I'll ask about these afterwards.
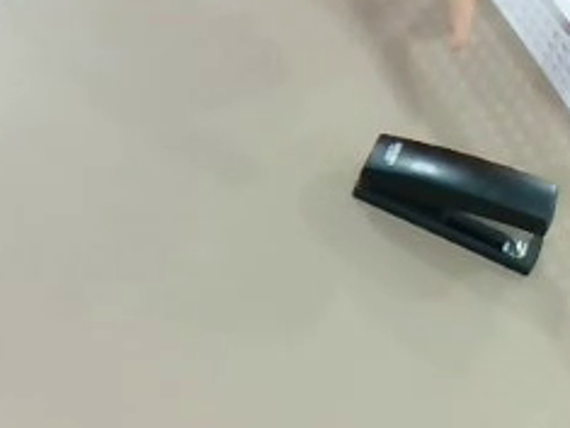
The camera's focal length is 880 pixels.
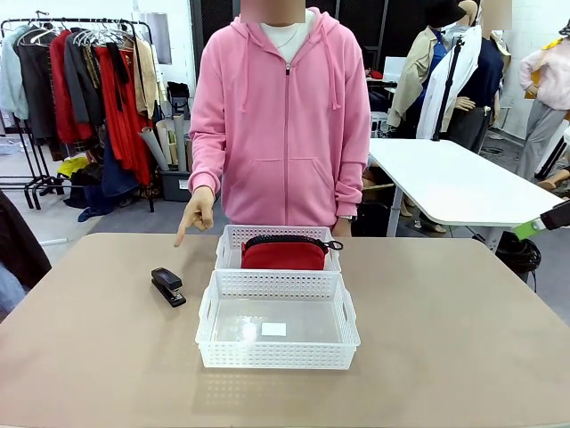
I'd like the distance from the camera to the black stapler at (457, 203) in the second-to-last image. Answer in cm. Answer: Roughly 50.0 centimetres from the viewpoint.
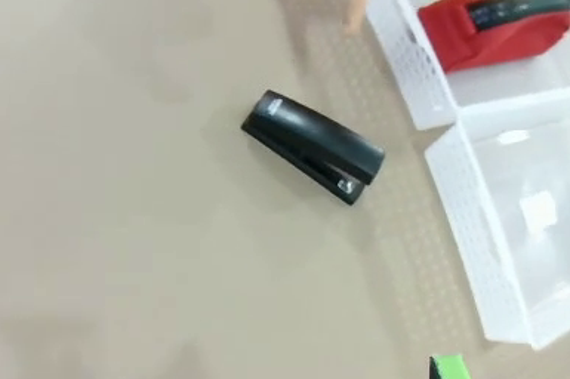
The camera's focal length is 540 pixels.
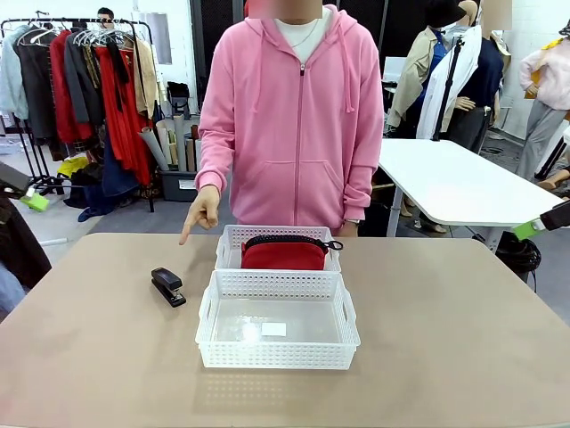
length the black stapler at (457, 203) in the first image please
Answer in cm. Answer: It comes to about 11.1 centimetres.
